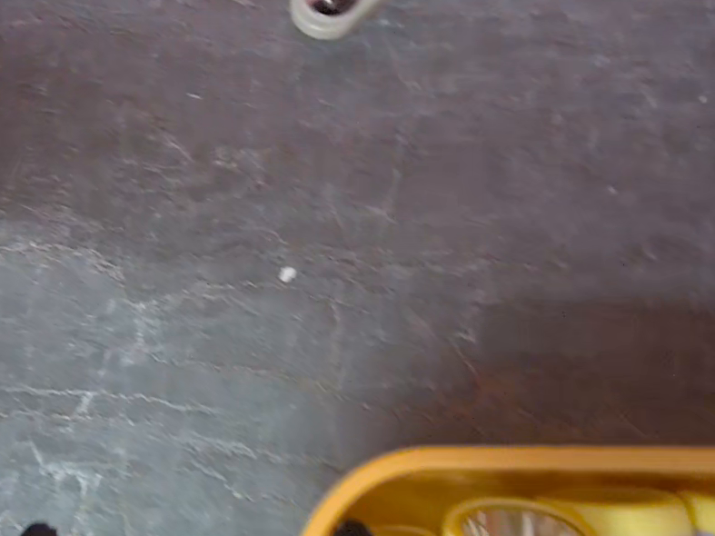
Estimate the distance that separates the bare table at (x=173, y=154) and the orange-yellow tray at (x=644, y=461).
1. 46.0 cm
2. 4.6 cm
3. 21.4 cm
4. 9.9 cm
3
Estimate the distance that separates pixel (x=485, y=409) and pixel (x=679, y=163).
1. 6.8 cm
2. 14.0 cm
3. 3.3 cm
2
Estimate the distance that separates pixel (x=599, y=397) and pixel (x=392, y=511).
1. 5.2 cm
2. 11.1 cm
2
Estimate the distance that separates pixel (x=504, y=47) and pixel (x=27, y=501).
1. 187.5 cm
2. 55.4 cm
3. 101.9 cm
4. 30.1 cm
4
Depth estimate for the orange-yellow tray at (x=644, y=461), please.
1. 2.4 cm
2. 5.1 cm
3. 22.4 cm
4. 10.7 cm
3
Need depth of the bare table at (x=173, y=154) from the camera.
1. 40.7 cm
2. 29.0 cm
2
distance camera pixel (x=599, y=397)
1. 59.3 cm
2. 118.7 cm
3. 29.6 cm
3
